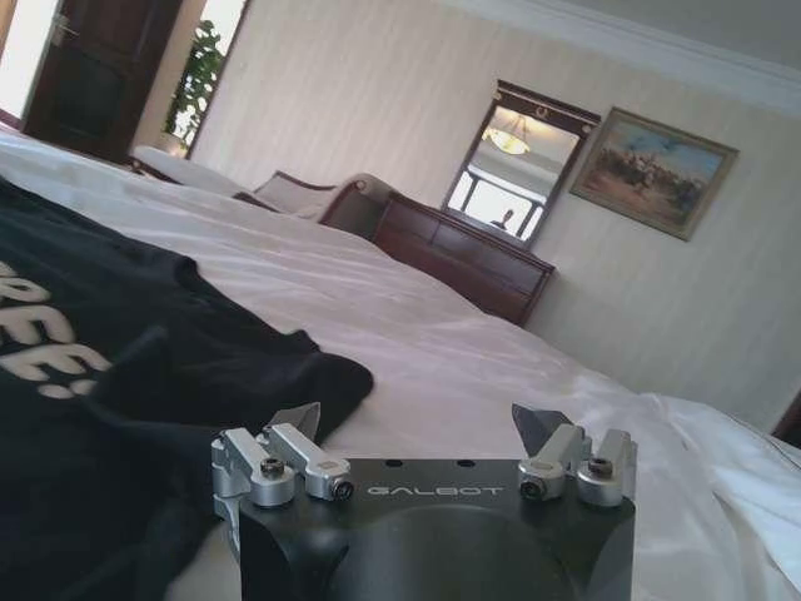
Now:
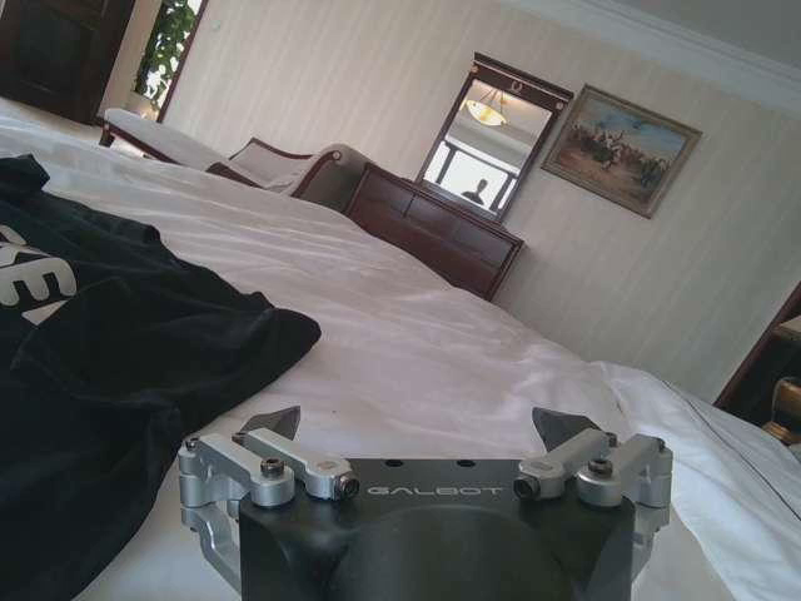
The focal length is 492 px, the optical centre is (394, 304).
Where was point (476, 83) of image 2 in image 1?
[499, 110]
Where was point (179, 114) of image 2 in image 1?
[206, 151]
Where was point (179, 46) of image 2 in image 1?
[207, 87]
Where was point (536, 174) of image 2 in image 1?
[564, 199]
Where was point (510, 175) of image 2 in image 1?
[535, 204]
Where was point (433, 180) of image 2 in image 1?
[458, 209]
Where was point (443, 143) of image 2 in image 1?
[466, 173]
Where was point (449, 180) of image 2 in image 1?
[473, 211]
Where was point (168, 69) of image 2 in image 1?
[196, 109]
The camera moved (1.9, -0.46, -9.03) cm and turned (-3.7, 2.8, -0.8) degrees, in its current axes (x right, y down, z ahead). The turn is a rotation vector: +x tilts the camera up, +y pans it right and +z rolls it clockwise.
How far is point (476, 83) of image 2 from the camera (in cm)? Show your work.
In image 1: (499, 110)
Lens distortion: small
Without the rotation = (499, 110) rotated by (3.7, -2.8, 0.8) degrees = (480, 76)
Shift in y = 76 − 83 = -7 px, too small to triangulate
Depth ≈ 342.7 cm
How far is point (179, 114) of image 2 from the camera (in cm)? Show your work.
In image 1: (206, 151)
Lens distortion: small
Without the rotation = (206, 151) rotated by (3.7, -2.8, 0.8) degrees = (176, 109)
Shift in y = 109 − 114 = -5 px, too small to triangulate
Depth ≈ 421.4 cm
